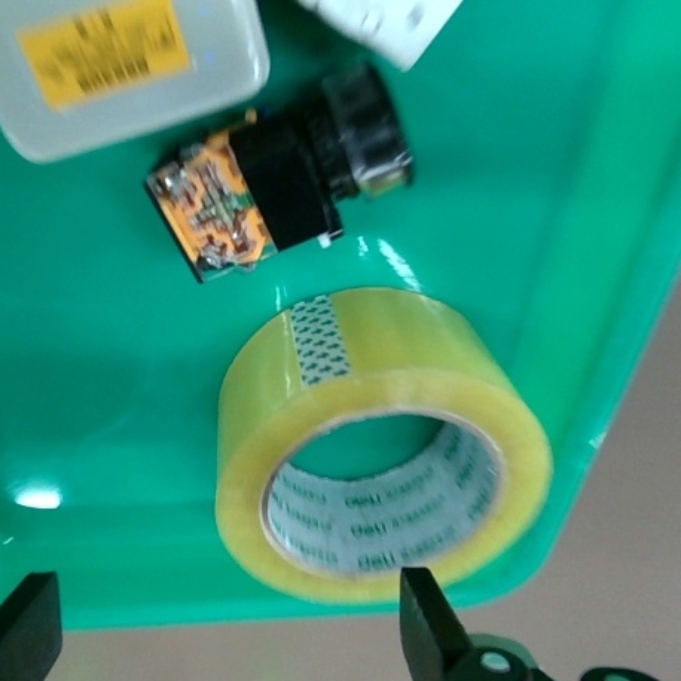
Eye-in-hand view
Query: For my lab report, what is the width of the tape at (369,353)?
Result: That'd be about 4.2 inches.
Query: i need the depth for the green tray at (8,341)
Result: I'd say 7.8 inches.
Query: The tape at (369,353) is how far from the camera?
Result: 6.8 inches, roughly.
